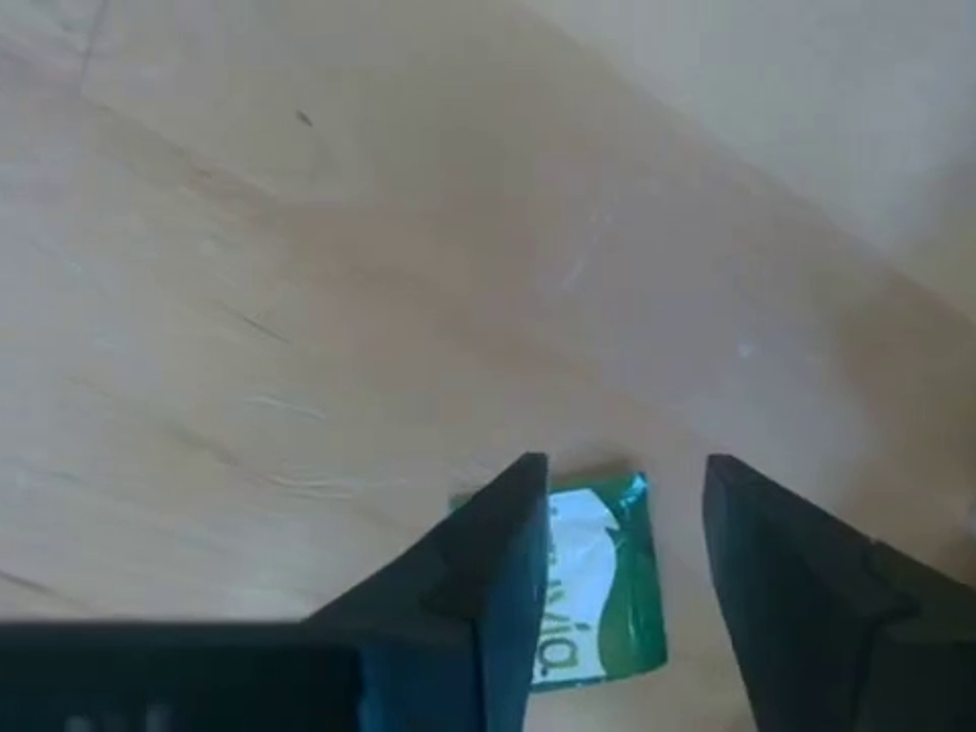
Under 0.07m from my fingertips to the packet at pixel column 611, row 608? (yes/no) Yes.
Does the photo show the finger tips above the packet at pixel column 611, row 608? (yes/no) Yes.
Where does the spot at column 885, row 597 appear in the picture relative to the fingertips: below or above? Below.
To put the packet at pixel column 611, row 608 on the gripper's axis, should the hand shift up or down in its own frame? Down.
